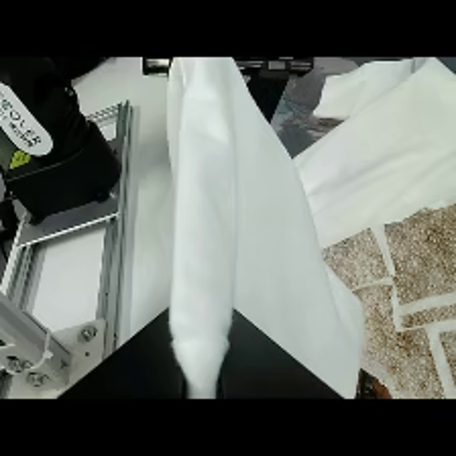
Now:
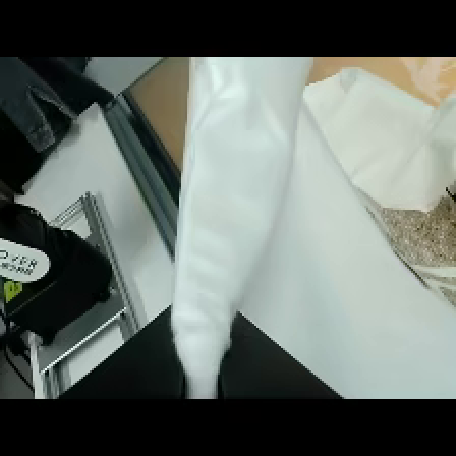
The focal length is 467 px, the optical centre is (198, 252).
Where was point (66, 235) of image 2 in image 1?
[88, 125]
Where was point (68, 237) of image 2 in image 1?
[89, 128]
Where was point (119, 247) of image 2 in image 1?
[135, 159]
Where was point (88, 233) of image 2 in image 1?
[113, 136]
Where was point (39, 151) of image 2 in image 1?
[100, 50]
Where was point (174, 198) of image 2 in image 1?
hidden
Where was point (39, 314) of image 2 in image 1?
[35, 190]
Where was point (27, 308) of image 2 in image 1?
[25, 179]
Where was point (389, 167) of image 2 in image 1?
[422, 162]
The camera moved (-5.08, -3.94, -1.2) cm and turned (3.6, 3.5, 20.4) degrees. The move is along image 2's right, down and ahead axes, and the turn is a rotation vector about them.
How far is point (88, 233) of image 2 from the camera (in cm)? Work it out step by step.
In image 1: (113, 136)
Lens distortion: small
Without the rotation = (113, 136) rotated by (-3.6, -3.5, -20.4) degrees = (55, 206)
Disparity in x = 55 - 88 = -33 px
Pixels from centre = 55 - 198 = -143 px
Depth = (focal length · move right - pixels from centre · move ahead) / disparity = (467 · (-5.08) - (-143) · (-1.2)) / (-33) = (-2372.36 - 171.6) / (-33) = -2543.96 / (-33) = 77.1 cm
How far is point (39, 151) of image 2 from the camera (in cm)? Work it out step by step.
In image 1: (100, 50)
Lens distortion: small
Without the rotation = (100, 50) rotated by (-3.6, -3.5, -20.4) degrees = (13, 131)
Disparity in x = 13 - 39 = -26 px
Pixels from centre = 13 - 198 = -185 px
Depth = (focal length · move right - pixels from centre · move ahead) / disparity = (467 · (-5.08) - (-185) · (-1.2)) / (-26) = (-2372.36 - 222) / (-26) = -2594.36 / (-26) = 99.8 cm
